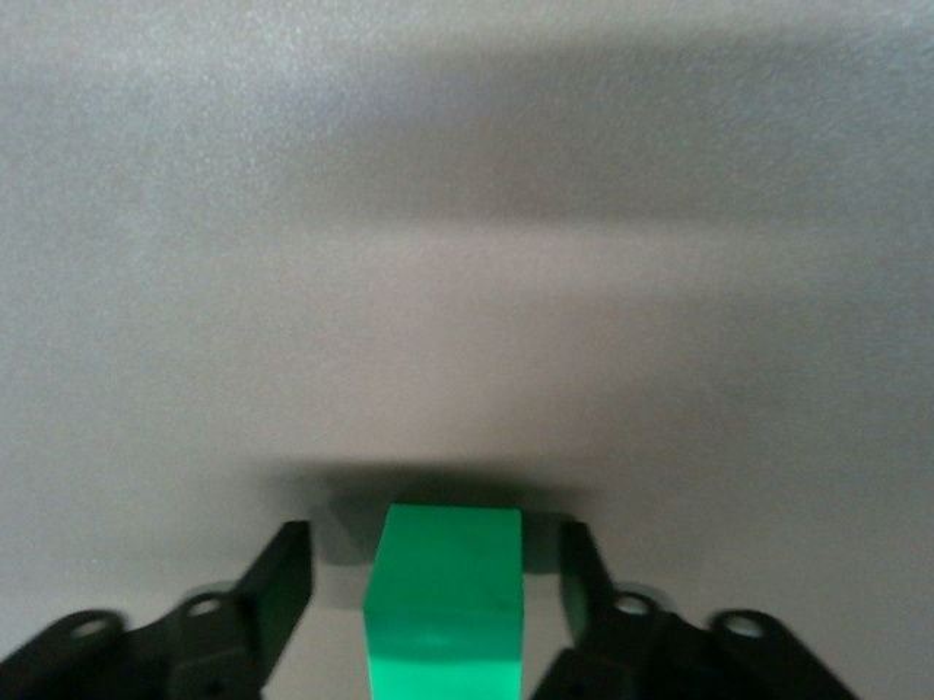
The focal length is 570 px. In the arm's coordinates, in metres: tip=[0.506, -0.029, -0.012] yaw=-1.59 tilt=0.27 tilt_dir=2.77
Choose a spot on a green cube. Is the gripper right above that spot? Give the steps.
Green cube: at (442, 605)
Where the gripper would land: (436, 569)
Error right in the picture ≈ 0.008 m
Error up in the picture ≈ 0.026 m (measured parallel to the ground, though from here the point appears below the landing spot)
Picture right, in the arm's axes = (cos(yaw), sin(yaw)) = (cos(-1.59), sin(-1.59)) = (-0.019, -1.000)
Picture up, in the arm's axes = (-sin(yaw), cos(yaw)) = (1.000, -0.019)
Move = error right × picture right + error up × picture up = 0.008 × (-0.019, -1.000) + 0.026 × (1.000, -0.019) = (0.026, -0.008) m
Target = tip + move = (0.506, -0.029) + (0.026, -0.008) = (0.532, -0.037) m
Length of the move = √(0.026² + (-0.008)²) = 0.027 m
Lined up (within 0.02 m)? 0.027 ≥ 0.02, so no
